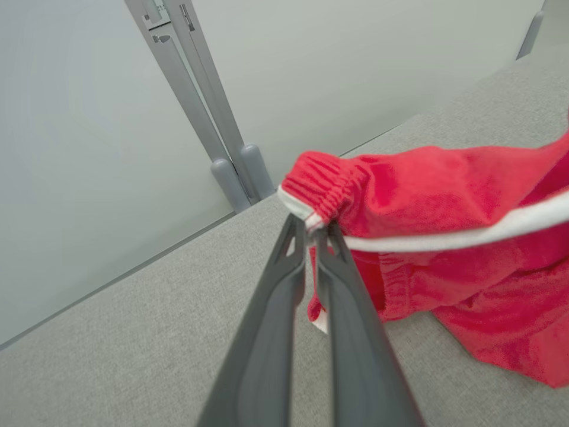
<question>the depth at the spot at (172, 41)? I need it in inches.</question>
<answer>It's about 16.2in away.</answer>
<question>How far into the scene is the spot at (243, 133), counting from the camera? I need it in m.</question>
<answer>Depth: 0.574m.</answer>
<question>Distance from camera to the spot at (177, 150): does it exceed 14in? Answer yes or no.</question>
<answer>yes</answer>
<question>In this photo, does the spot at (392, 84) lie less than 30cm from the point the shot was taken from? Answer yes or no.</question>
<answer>no</answer>
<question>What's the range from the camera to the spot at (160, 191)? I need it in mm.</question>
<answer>About 572mm from the camera.</answer>
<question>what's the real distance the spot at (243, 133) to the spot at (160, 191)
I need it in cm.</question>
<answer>That's roughly 19.9cm.</answer>
